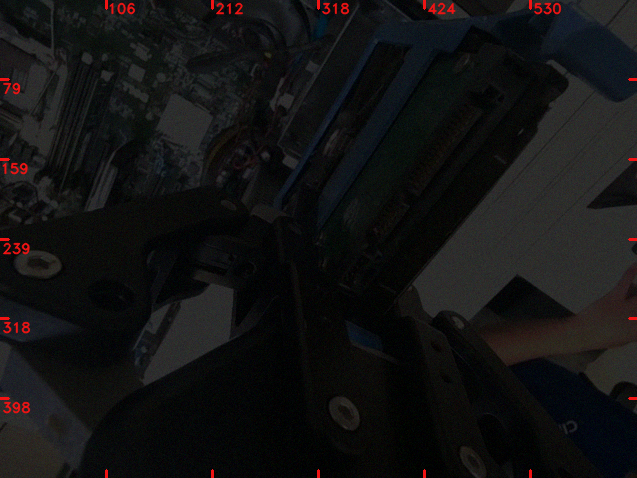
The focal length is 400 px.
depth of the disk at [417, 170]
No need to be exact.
10 centimeters
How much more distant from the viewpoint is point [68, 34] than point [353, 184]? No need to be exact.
25 centimeters
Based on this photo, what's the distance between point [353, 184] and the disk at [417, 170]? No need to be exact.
3 centimeters
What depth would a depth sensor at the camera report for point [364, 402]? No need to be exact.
7 centimeters
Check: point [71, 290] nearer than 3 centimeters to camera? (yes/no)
no
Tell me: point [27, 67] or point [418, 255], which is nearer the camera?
point [418, 255]
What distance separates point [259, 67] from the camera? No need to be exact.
40 centimeters
